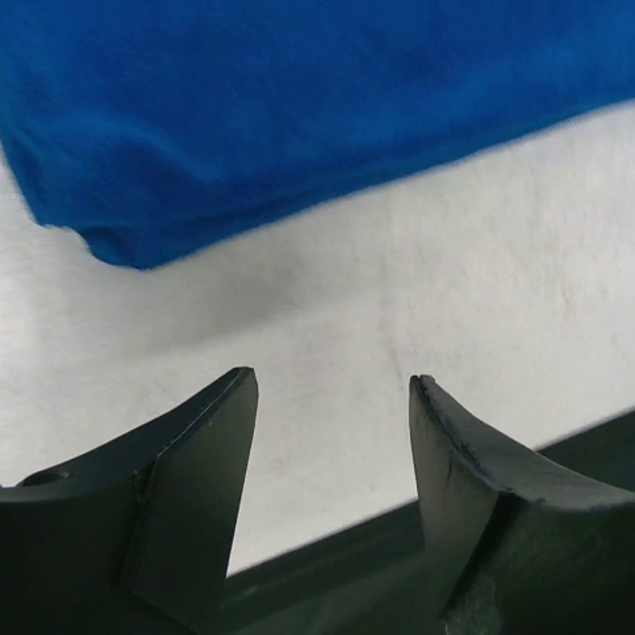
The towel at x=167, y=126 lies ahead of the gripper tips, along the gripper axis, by 0.080m.
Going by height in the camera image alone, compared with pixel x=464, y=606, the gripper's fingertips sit higher.
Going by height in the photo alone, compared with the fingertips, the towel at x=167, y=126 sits higher.
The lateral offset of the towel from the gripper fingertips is 0.057m to the left.
